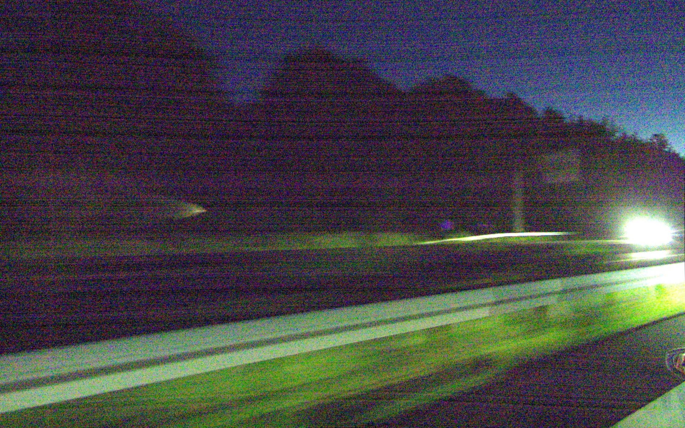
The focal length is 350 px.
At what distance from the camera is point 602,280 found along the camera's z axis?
5101 millimetres

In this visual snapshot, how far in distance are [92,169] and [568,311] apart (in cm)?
2471

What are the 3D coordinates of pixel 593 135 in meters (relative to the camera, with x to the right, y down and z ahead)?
(40.39, -12.63, 57.04)

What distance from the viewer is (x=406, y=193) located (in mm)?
34640

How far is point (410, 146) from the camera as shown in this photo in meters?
32.9

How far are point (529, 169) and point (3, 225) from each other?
43057mm

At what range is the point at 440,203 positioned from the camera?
3594cm

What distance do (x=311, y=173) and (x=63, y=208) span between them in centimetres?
1646

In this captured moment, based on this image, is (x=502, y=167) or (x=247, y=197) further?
(x=502, y=167)

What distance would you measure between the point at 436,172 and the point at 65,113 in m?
28.8

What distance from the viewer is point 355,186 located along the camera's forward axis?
3178 cm

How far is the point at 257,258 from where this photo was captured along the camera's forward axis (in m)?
15.5

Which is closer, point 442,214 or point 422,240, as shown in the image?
point 422,240

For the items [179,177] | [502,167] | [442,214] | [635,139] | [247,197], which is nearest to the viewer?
[179,177]

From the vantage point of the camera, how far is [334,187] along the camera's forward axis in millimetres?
30866

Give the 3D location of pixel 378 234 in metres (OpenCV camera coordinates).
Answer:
(2.60, 1.36, 27.12)

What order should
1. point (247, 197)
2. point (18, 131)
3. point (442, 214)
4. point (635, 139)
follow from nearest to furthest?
point (18, 131) → point (247, 197) → point (442, 214) → point (635, 139)

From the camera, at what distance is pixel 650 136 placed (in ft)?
249

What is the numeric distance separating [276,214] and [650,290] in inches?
912

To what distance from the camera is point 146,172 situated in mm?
22956

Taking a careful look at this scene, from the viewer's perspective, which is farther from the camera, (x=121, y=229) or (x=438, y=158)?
(x=438, y=158)

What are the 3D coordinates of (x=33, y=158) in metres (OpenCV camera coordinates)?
(-18.19, -3.24, 20.50)

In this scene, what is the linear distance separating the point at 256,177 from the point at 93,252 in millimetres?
12283
